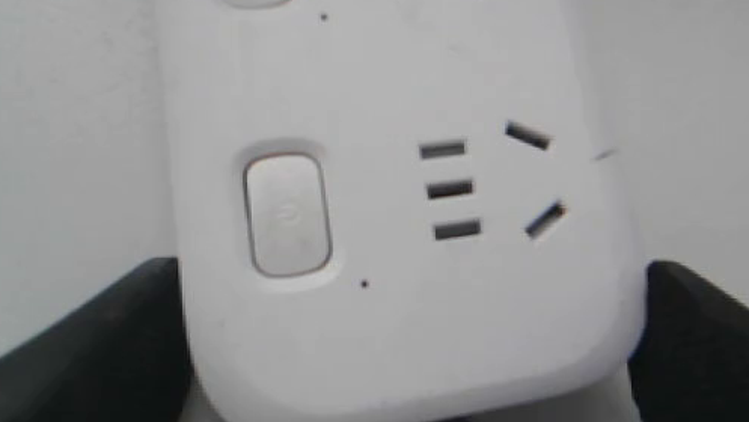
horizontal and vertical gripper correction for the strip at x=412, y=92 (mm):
left 1 / up 42
